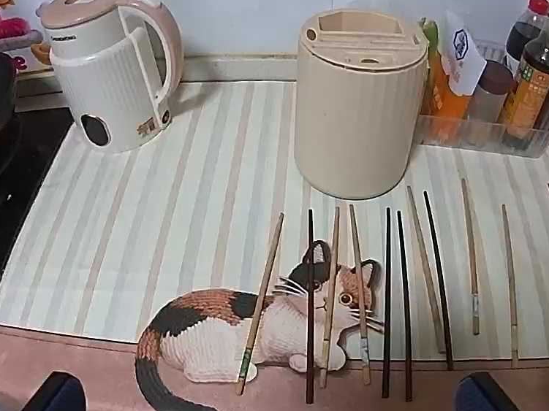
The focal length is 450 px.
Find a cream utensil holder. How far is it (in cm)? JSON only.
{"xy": [358, 114], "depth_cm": 45.6}
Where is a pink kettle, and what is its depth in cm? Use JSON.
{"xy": [115, 77], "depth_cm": 54.8}
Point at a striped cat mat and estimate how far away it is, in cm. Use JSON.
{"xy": [156, 216], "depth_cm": 57.8}
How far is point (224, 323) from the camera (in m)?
0.491
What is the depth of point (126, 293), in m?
0.516
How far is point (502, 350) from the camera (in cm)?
45.3
